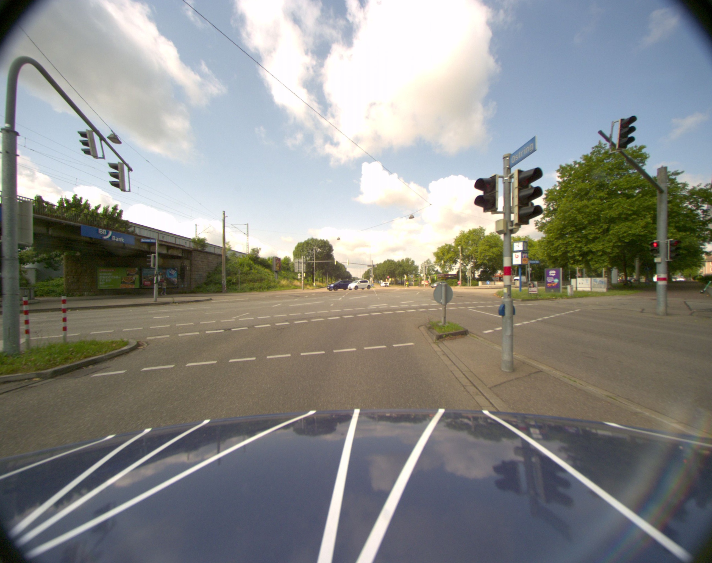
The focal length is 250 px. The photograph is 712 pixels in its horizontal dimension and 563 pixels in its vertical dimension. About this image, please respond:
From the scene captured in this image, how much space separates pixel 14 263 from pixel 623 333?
6060 cm

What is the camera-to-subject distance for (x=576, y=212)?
1073 inches

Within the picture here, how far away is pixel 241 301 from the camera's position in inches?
790

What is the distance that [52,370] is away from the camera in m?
4.60

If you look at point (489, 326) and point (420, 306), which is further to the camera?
point (420, 306)

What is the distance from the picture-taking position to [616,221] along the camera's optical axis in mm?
26026

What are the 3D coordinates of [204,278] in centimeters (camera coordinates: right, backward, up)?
(-2313, -3792, 89)

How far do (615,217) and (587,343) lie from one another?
30120 millimetres

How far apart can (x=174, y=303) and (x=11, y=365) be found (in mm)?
13524

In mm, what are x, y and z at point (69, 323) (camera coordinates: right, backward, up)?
(-11715, -10178, -1610)

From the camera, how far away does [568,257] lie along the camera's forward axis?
30497 mm

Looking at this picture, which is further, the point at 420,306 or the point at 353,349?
the point at 420,306

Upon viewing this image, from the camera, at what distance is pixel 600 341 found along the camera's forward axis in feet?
23.3

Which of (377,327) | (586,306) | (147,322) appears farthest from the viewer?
(586,306)

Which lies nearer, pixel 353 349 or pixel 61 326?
pixel 353 349

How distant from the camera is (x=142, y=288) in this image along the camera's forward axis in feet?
102

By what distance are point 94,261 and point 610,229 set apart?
56.5 metres

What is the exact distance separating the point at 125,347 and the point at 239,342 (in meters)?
2.82

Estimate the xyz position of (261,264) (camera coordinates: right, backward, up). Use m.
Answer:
(-21.92, -57.20, 4.65)

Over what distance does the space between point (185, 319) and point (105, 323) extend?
2879mm

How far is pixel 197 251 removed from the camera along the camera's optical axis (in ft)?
118

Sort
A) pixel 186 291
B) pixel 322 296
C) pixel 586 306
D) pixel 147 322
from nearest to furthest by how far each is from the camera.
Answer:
pixel 147 322
pixel 586 306
pixel 322 296
pixel 186 291

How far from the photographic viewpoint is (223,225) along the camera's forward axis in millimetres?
35234
